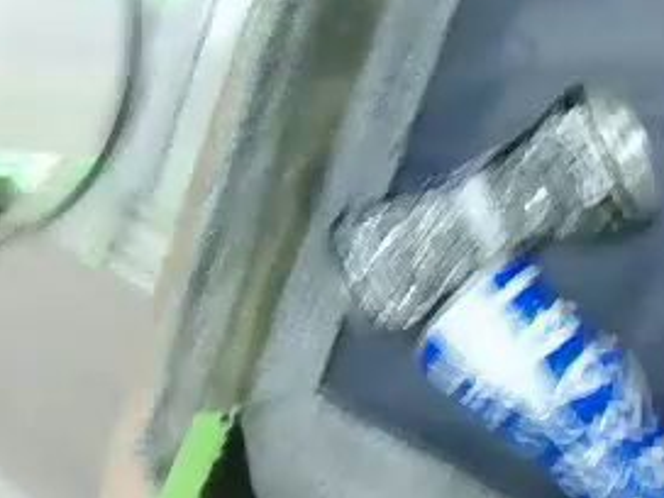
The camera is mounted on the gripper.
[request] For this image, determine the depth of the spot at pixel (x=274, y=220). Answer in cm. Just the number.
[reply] 34.5
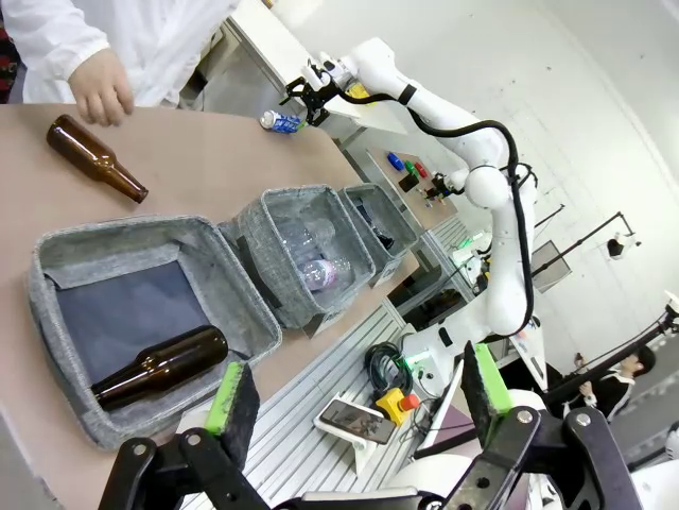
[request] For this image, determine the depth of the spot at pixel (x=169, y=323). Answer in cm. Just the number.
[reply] 48.0
